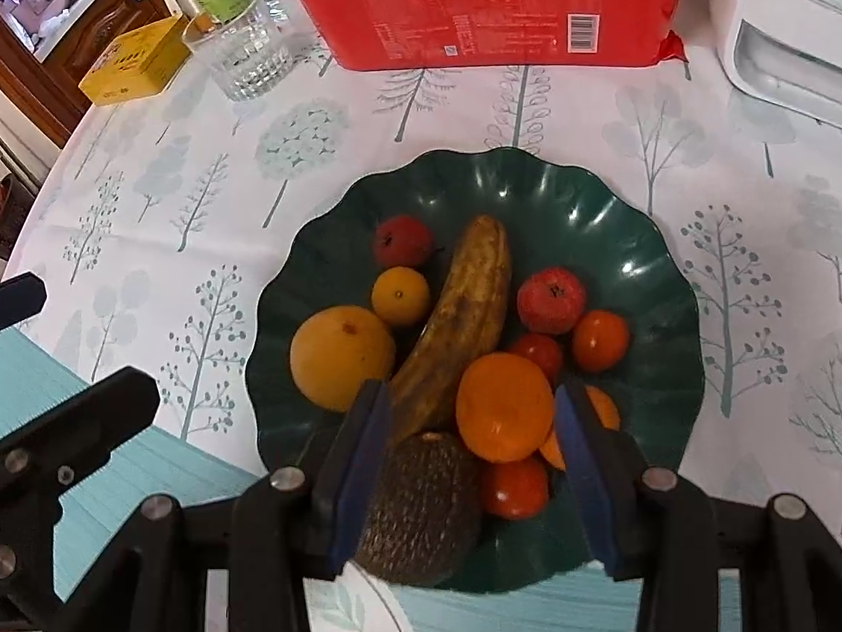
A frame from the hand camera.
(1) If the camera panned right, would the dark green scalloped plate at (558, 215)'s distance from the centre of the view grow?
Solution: no
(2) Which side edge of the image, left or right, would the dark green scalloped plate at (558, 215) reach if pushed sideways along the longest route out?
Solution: left
